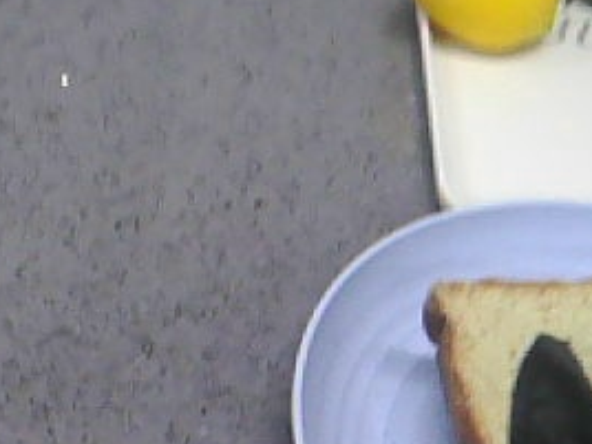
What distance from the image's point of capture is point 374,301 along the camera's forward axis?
0.36 metres

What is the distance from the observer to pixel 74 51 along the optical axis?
1.579ft

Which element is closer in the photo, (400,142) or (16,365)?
(16,365)

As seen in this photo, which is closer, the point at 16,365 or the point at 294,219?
the point at 16,365

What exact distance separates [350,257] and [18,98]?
6.18 inches

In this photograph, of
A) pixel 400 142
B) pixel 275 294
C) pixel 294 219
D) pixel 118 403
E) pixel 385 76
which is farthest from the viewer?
pixel 385 76

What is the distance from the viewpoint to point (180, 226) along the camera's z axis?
0.40m

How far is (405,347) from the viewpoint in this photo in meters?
0.36

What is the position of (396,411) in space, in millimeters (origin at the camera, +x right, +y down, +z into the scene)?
(31, 59, 342)

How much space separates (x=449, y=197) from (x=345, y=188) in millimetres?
41

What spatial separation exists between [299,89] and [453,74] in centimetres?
7.7

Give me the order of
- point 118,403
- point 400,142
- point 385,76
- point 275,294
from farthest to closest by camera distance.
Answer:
point 385,76
point 400,142
point 275,294
point 118,403

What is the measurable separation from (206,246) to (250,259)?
0.02 m

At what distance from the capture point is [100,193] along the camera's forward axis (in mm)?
408

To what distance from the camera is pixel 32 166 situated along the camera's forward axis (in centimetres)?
41.4

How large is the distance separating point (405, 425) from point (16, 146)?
19.1 centimetres

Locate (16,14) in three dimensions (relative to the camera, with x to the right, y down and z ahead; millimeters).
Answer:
(-130, -97, 497)

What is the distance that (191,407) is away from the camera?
13.25 inches

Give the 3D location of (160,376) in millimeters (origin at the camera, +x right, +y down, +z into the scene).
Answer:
(-43, 49, 344)

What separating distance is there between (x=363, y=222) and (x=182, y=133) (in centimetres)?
8.6

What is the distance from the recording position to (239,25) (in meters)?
0.52

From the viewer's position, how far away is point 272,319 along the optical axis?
1.219ft
